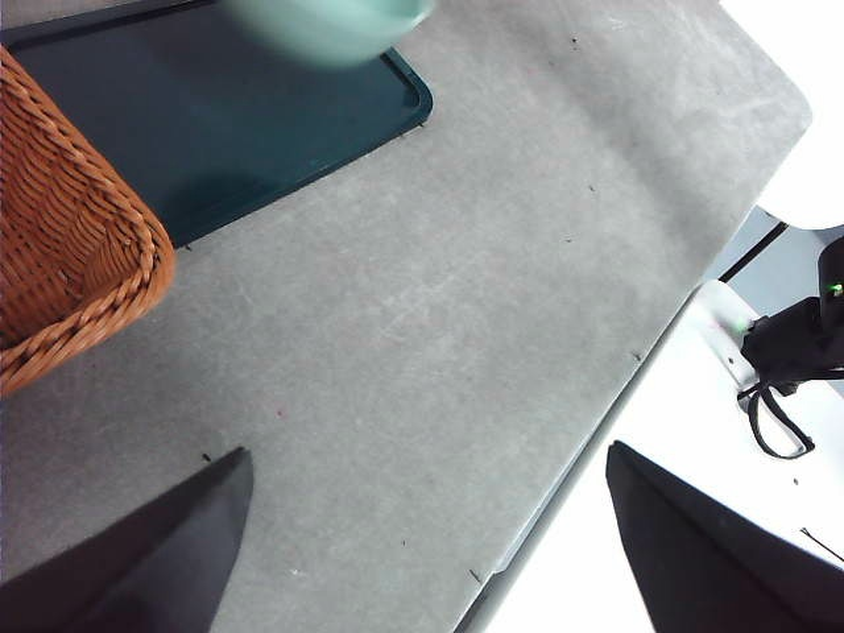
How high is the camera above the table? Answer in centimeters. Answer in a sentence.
It's 32.1 centimeters up.
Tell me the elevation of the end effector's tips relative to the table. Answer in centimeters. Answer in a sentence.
The tips are 21.0 centimeters up.
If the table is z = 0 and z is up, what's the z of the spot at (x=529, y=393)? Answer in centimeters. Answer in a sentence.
Its height is 0.0 centimeters.
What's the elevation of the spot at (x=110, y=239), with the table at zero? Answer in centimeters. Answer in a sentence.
It's 4.9 centimeters up.
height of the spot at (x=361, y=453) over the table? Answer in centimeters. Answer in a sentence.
Its height is 0.0 centimeters.
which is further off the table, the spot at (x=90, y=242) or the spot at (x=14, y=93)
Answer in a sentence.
The spot at (x=14, y=93) is higher.
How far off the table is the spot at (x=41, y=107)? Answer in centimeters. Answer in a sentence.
It's 6.4 centimeters up.
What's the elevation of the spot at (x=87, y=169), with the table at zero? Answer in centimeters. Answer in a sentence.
Its height is 6.4 centimeters.
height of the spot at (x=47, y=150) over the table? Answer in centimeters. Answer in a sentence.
It's 5.5 centimeters up.
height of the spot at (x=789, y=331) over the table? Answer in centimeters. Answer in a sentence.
Its height is 4.6 centimeters.
